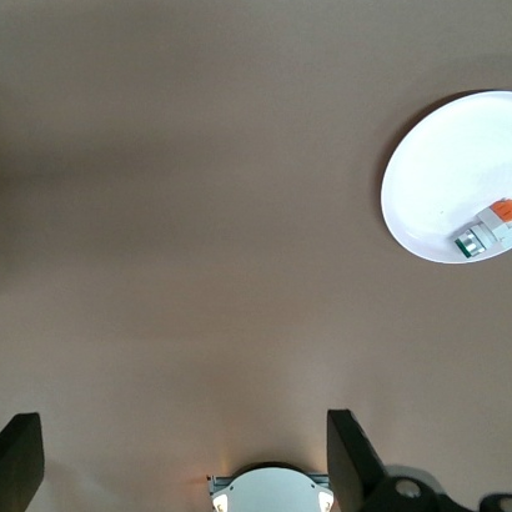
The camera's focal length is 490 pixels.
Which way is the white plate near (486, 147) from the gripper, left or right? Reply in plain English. Relative to the gripper, the white plate near (486, 147) is on the right.
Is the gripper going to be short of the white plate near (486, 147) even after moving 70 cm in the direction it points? No
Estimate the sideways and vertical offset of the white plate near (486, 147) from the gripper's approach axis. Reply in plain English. To line the gripper up with the white plate near (486, 147) in its own frame, it should move 28.2 cm right and 11.8 cm up.
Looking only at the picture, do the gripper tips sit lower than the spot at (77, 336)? Yes.
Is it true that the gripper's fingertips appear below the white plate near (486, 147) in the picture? Yes.
